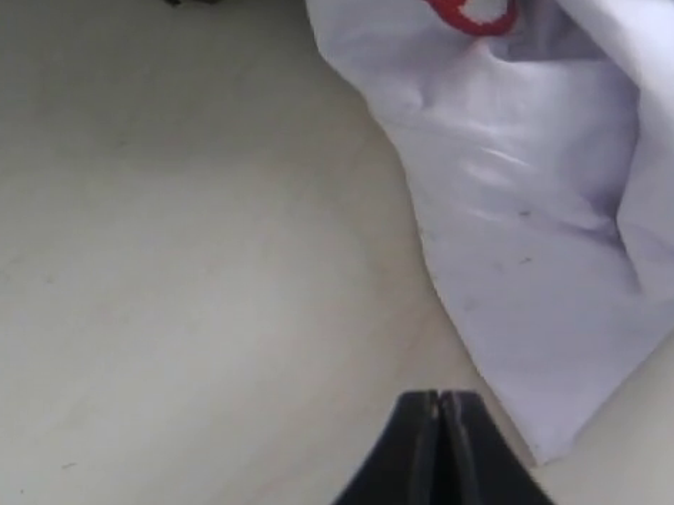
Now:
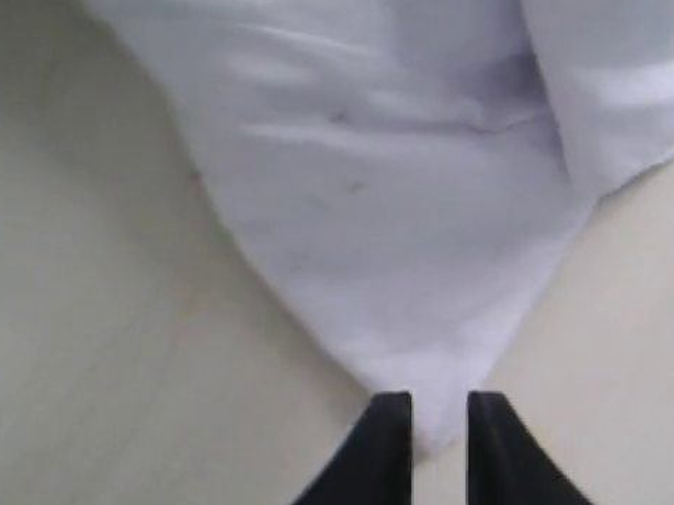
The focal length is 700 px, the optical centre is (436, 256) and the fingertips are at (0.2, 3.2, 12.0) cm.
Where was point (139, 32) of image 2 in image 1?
[405, 137]
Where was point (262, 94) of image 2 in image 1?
[481, 191]
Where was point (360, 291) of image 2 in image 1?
[510, 336]
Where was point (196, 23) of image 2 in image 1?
[449, 141]
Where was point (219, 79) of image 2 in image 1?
[453, 176]
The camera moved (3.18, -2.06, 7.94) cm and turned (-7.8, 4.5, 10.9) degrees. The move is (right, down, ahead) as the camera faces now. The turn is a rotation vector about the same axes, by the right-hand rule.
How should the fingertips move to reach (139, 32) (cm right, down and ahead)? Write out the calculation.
In image 1: (405, 137)
Lens distortion: small
Corrected for the turn = (405, 137) rotated by (7.8, -4.5, -10.9) degrees = (316, 49)
Parallax in x = 316 - 139 = 177 px
Pixels from centre = 316 - 436 = -120 px
Depth = (focal length * move right - pixels from centre * move ahead) / parallax = (700 * 3.18 - (-120) * 7.94) / 177 = (2226 - (-952.8)) / 177 = 3178.8 / 177 = 18.0 cm
Right of the camera = (x - centre x) * depth / focal length = (139 - 436) * 18.0 / 700 = -7.6 cm
Down from the camera = (y - centre y) * depth / focal length = (32 - 256) * 18.0 / 700 = -5.8 cm
Offset = (right, down, depth) - fingertips = (-7.6, -5.8, 18.0) - (0.2, 3.2, 12.0) = (-7.8, -9.0, 6.0) cm
Between the fingers? no
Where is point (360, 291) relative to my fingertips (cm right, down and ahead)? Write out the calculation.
In image 1: (510, 336)
Lens distortion: small
Corrected for the turn = (510, 336) rotated by (7.8, -4.5, -10.9) degrees = (459, 231)
Parallax in x = 459 - 360 = 99 px
Pixels from centre = 459 - 436 = 23 px
Depth = (focal length * move right - pixels from centre * move ahead) / parallax = (700 * 3.18 - 23 * 7.94) / 99 = (2226 - 182.62) / 99 = 2043.38 / 99 = 20.6 cm
Right of the camera = (x - centre x) * depth / focal length = (360 - 436) * 20.6 / 700 = -2.2 cm
Down from the camera = (y - centre y) * depth / focal length = (291 - 256) * 20.6 / 700 = 1.0 cm
Offset = (right, down, depth) - fingertips = (-2.2, 1.0, 20.6) - (0.2, 3.2, 12.0) = (-2.4, -2.2, 8.6) cm
Between the fingers? no
